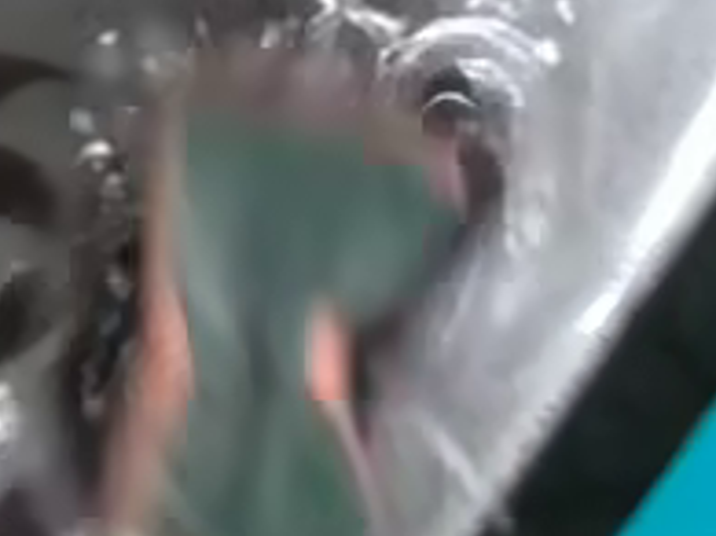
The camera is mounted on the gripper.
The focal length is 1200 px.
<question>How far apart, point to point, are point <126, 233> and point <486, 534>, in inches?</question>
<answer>About 3.9 inches</answer>
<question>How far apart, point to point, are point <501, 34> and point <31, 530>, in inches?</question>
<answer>About 5.3 inches</answer>
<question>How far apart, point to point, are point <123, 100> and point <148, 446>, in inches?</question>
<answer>About 2.8 inches</answer>
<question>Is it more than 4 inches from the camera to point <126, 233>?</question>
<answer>Yes</answer>
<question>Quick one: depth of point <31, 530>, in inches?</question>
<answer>About 9.5 inches</answer>
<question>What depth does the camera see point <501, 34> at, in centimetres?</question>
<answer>About 22.2 centimetres</answer>
